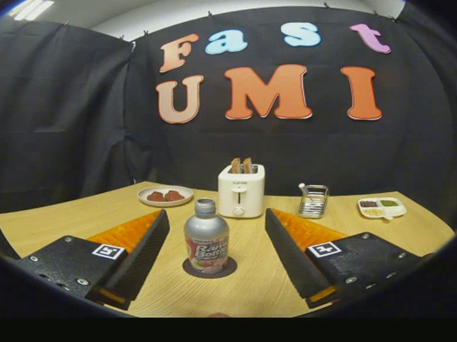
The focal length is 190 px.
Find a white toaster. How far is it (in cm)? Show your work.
Location: (241, 185)
Edges: (218, 190), (263, 191)
Span in pixels = √((263 - 218)² + (191 - 190)²) = 45 px
True span ≈ 12.5 cm
Depth = focal length × true span / span in pixels = 190 × 12.5 / 45 = 52.8 cm
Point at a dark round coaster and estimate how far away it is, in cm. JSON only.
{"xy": [230, 268], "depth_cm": 27.8}
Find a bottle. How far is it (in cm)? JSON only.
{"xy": [207, 228], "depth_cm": 24.1}
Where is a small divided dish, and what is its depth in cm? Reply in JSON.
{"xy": [369, 206], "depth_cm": 42.3}
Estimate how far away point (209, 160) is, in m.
0.88
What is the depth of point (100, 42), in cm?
78.0
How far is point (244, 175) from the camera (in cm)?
52.4
